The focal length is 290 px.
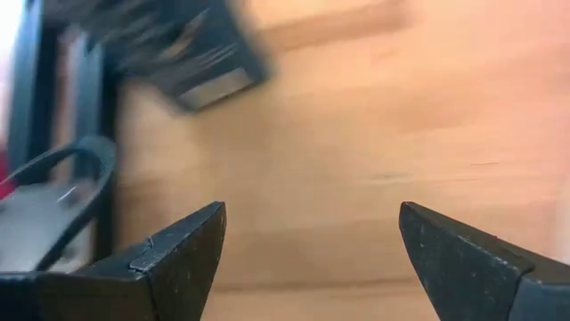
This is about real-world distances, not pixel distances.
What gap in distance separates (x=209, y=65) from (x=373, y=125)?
0.094m

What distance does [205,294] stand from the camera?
0.088m

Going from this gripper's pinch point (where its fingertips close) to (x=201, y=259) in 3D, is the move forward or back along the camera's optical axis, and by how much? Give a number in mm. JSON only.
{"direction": "back", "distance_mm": 26}

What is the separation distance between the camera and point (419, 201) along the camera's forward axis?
151mm

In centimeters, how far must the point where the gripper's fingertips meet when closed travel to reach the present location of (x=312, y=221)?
5.3

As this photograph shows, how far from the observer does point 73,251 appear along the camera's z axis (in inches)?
6.03

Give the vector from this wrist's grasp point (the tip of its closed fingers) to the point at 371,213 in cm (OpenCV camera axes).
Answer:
(3.5, 0.8, 4.5)

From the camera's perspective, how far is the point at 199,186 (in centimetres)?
17.9

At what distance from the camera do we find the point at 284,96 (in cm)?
17.7

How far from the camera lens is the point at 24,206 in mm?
153

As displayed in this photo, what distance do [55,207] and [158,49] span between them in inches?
4.00

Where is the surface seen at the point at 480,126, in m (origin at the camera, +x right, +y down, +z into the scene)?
(0.102, -0.020, 0.151)

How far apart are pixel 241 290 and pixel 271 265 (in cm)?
2.2

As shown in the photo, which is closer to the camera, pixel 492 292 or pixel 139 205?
pixel 492 292

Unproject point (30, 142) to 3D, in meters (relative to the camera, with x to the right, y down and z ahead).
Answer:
(-0.161, -0.013, 0.179)

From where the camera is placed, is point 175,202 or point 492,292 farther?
point 175,202

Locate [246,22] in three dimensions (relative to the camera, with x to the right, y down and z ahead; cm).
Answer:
(-2.8, -9.4, 19.2)

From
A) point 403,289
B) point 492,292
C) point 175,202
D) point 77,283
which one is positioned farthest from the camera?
point 175,202

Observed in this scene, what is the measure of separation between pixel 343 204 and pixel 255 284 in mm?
67

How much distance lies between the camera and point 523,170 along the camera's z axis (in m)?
0.143

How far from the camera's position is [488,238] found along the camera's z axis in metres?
0.075

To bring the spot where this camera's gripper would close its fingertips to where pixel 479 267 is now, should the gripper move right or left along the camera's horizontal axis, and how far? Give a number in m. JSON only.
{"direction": "right", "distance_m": 0.036}

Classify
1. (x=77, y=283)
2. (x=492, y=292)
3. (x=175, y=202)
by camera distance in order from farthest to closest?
(x=175, y=202)
(x=492, y=292)
(x=77, y=283)

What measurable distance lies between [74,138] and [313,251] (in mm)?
162

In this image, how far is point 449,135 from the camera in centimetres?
15.3
